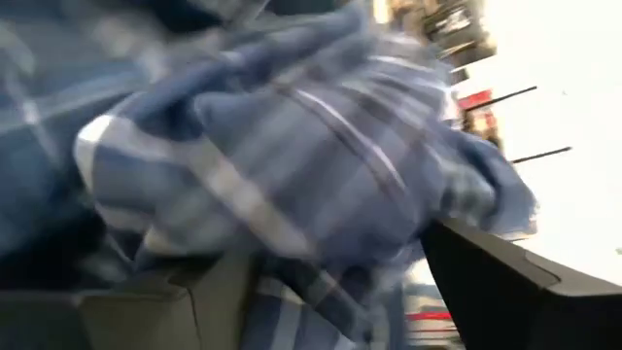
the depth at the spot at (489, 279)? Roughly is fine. about 7 cm
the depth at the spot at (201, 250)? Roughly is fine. about 7 cm
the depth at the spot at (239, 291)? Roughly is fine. about 9 cm
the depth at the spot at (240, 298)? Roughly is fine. about 9 cm
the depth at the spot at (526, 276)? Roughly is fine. about 6 cm
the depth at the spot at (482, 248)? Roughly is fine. about 7 cm
